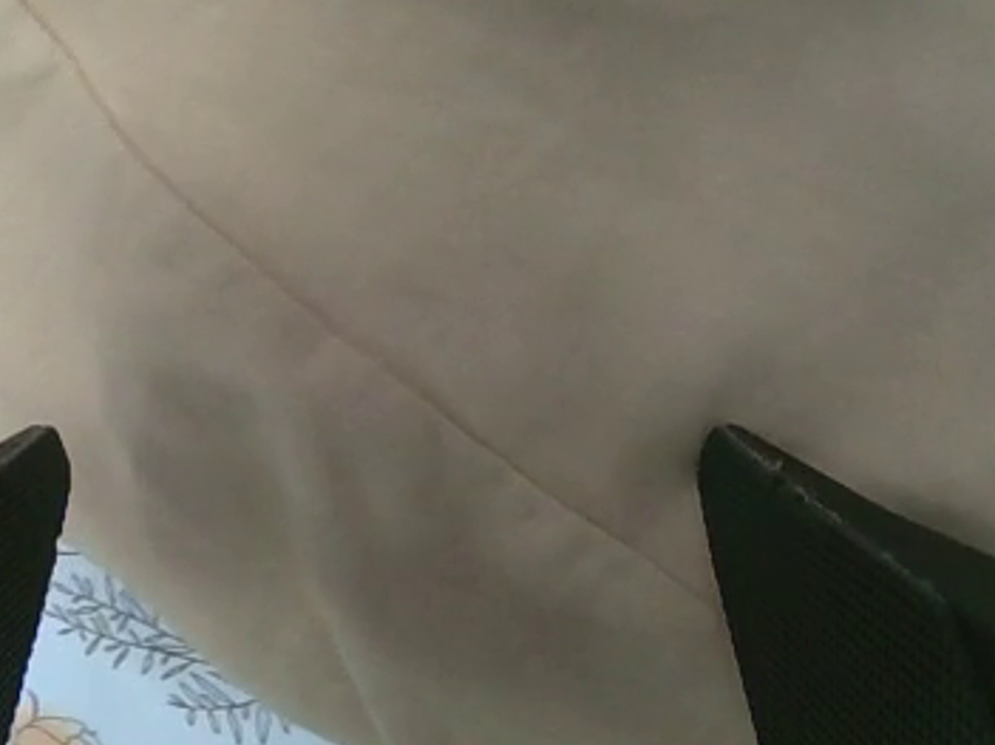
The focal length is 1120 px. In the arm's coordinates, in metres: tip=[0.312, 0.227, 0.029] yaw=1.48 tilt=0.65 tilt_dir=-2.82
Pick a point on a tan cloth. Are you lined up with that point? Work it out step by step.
Tan cloth: pixel (420, 69)
Spot straight below the gripper: (415, 410)
Gap right in the picture ≈ 0.002 m
Gap up in the picture ≈ 0.049 m
Picture right, in the arm's axes = (cos(yaw), sin(yaw)) = (cos(1.48), sin(1.48)) = (0.091, 0.996)
Picture up, in the arm's axes = (-sin(yaw), cos(yaw)) = (-0.996, 0.091)
Move = gap right * picture right + gap up * picture up = 0.002 * (0.091, 0.996) + 0.049 * (-0.996, 0.091) = (-0.049, 0.006) m
New position = tip + move = (0.312, 0.227) + (-0.049, 0.006) = (0.263, 0.233) m
Length of the move = sqrt((-0.049)^2 + 0.006^2) = 0.049 m
Lined up (within 0.02 m)? 0.049 >= 0.02, so no
